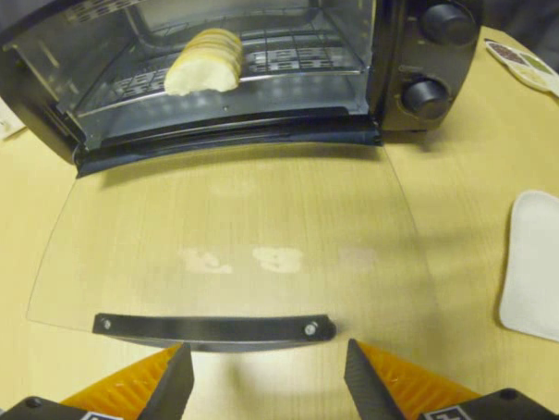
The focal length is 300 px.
(1) Depth to the door handle at (216, 327), please.
a) 17 cm
b) 39 cm
c) 26 cm
Solution: a
(2) I'd like the distance from the camera to the point at (106, 228).
a) 24 cm
b) 16 cm
Solution: a
(3) What's the depth of the point at (34, 322) in this frame?
a) 30 cm
b) 18 cm
Solution: b
